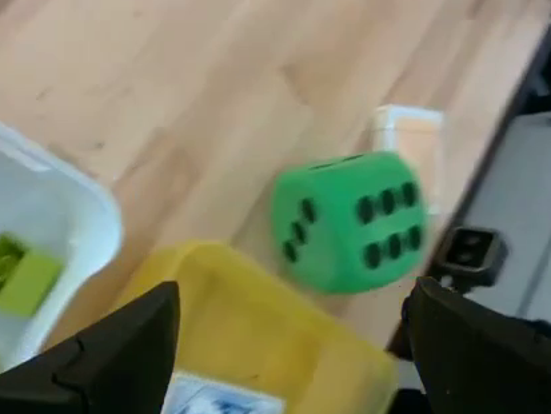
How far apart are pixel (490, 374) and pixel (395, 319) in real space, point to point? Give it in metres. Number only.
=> 0.336
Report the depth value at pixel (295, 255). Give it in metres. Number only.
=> 0.295
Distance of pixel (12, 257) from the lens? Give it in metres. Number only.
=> 0.207
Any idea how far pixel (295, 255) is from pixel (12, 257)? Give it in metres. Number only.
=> 0.170
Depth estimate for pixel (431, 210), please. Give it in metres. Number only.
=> 0.386
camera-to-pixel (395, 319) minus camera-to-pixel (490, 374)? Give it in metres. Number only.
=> 0.320
